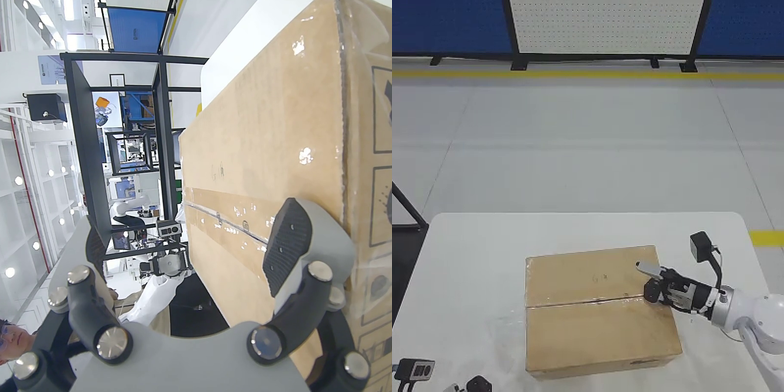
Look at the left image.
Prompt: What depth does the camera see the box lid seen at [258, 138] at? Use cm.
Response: 13.0

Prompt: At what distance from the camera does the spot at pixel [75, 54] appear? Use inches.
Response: 27.8

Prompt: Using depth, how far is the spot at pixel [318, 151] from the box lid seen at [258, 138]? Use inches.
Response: 1.9

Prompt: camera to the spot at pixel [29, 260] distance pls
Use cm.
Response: 428.0

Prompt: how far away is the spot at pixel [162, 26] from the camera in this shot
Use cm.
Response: 310.5

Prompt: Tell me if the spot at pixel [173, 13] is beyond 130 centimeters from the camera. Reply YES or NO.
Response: YES

